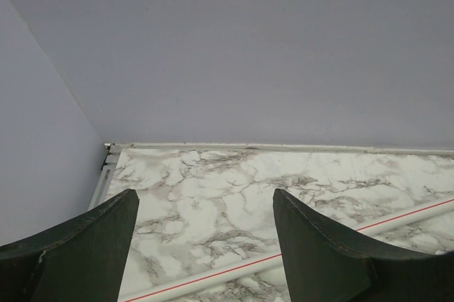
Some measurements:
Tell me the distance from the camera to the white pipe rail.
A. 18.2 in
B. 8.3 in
A
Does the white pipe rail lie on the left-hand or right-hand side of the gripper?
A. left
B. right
A
